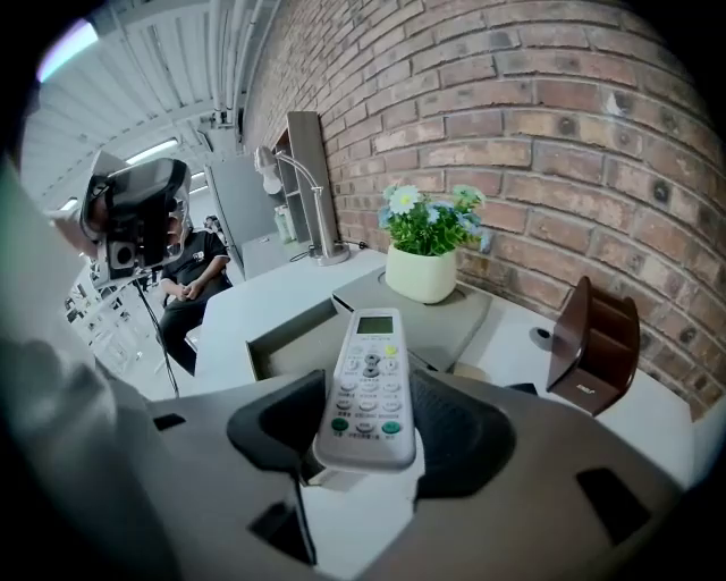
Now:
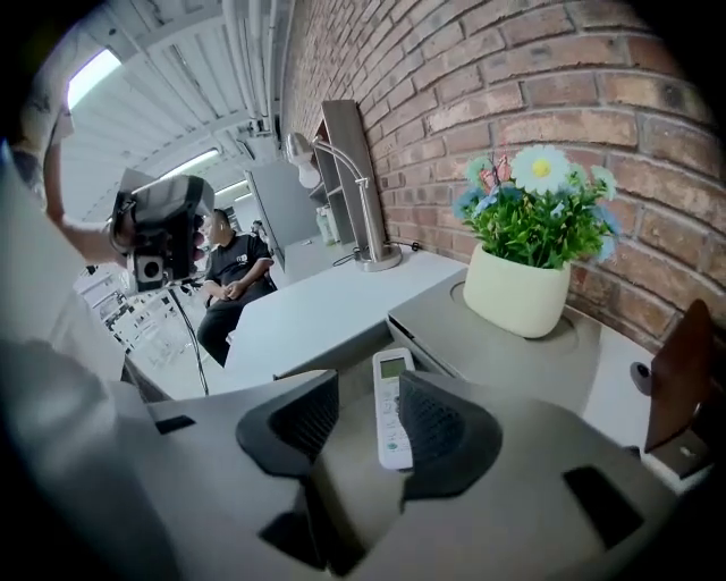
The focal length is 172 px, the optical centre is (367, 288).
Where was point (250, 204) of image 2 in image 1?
[204, 198]
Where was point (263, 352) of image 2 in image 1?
[233, 333]
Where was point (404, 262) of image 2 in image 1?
[351, 258]
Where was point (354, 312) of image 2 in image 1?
[308, 297]
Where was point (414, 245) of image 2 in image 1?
[361, 244]
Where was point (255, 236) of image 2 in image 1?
[212, 232]
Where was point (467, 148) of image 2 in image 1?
[401, 167]
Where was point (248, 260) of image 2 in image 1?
[205, 257]
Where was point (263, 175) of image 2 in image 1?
[223, 170]
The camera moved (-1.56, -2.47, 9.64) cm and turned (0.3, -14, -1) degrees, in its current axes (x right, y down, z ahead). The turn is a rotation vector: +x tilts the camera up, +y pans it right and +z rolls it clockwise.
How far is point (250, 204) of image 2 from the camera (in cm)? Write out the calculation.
Same point in image 1: (204, 198)
Lens distortion: too large to triangulate
Depth by eye ~ 454.6 cm
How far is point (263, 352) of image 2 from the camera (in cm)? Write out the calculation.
Same point in image 1: (233, 333)
Lens distortion: too large to triangulate
Depth by eye ~ 29.2 cm
